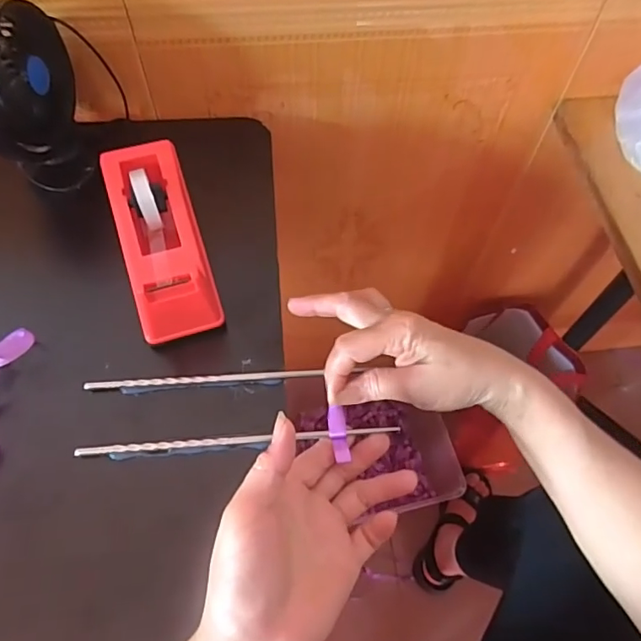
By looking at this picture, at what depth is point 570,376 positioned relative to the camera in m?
0.948

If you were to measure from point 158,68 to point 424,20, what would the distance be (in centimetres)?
26.6

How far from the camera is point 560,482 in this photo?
35.0 centimetres

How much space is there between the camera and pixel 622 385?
1.226 m

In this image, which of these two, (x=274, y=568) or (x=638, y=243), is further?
(x=638, y=243)

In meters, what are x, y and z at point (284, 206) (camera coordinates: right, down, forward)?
(-0.049, -0.156, 0.707)

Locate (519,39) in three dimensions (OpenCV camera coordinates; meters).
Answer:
(0.204, -0.288, 0.532)

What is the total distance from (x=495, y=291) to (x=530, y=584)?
1.786 ft

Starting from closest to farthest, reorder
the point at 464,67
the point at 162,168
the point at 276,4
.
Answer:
the point at 162,168
the point at 276,4
the point at 464,67

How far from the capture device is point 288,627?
26.7 centimetres

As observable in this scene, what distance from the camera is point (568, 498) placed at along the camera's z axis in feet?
1.147

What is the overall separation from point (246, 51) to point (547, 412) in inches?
16.79

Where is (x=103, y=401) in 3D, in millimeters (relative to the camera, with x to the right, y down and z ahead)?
(-159, 59, 379)

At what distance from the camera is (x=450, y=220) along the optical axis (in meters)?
0.772

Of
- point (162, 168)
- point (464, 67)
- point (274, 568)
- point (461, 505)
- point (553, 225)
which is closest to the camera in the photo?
point (274, 568)

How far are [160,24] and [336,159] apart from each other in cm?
24.5

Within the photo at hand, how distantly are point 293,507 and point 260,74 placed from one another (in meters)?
0.425

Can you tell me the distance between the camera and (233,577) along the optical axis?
26.8 centimetres

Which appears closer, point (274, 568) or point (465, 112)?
point (274, 568)

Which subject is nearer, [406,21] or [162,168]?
[162,168]

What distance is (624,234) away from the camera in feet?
1.642

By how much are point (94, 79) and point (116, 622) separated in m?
0.477

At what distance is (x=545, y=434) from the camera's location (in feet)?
1.132
